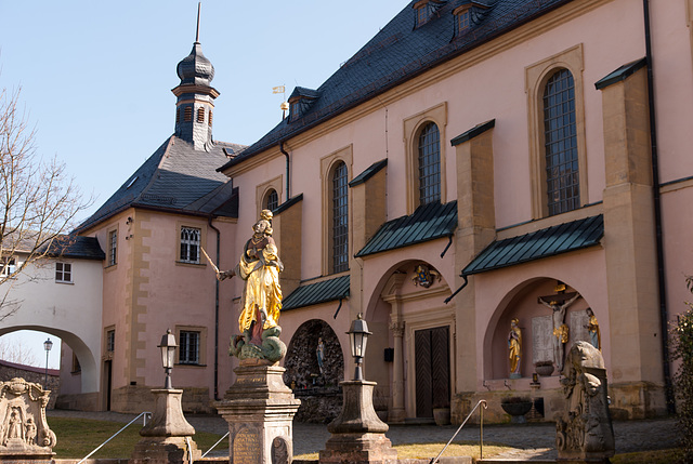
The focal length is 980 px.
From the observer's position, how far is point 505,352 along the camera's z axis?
940 inches

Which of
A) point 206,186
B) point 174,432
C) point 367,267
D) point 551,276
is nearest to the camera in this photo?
point 174,432

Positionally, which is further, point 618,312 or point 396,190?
point 396,190

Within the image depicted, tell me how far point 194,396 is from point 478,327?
1391 cm

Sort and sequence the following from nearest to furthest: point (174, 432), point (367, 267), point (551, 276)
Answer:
point (174, 432), point (551, 276), point (367, 267)

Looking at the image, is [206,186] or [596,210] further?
[206,186]

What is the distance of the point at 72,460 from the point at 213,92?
93.3 ft

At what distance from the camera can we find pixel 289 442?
14.4m

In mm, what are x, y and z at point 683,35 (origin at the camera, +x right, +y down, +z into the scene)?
(7088, -4141, 20547)

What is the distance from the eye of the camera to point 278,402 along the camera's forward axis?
14.1 meters

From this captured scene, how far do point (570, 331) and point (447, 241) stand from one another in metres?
4.33

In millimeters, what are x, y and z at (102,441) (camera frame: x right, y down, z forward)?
(-5673, 4881, 22719)

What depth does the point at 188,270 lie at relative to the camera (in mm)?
35344

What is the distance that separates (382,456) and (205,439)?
373 inches

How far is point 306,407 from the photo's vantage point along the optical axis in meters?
29.9

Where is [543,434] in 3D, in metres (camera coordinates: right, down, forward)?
(3.71, 3.82, 18.45)

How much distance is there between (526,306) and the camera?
23.5 meters

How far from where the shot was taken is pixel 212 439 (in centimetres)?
2292

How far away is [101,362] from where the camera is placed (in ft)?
116

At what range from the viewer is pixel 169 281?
1371 inches

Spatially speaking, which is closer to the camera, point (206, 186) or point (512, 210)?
point (512, 210)

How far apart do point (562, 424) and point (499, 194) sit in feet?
41.0

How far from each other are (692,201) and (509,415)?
6.27 m
